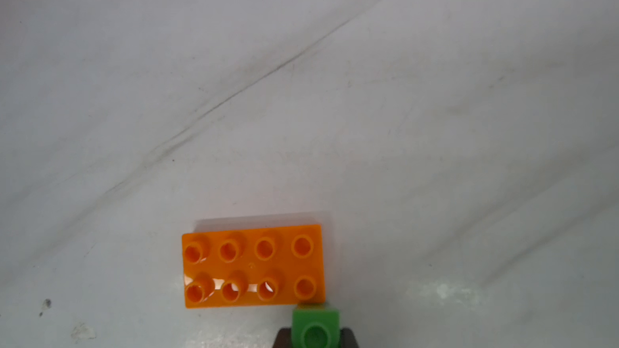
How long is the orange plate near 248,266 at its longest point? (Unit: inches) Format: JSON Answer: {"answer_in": 2.4}
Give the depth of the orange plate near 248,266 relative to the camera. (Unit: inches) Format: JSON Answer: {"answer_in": 4.5}
